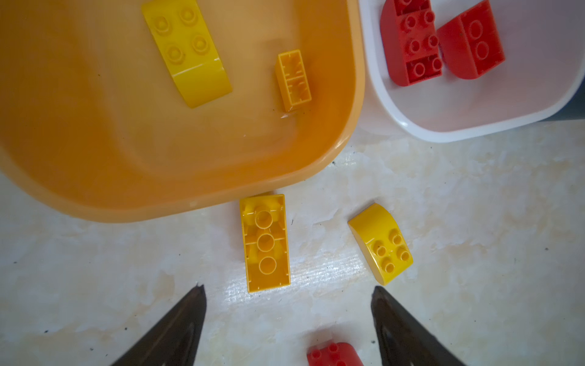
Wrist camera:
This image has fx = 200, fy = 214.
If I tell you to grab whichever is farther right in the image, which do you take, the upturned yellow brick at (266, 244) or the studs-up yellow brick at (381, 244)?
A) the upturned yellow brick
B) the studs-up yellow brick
B)
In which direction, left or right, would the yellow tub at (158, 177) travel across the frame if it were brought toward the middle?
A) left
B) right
B)
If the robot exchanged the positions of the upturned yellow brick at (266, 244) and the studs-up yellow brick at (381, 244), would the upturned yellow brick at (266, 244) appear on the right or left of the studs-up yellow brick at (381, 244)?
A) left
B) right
B)
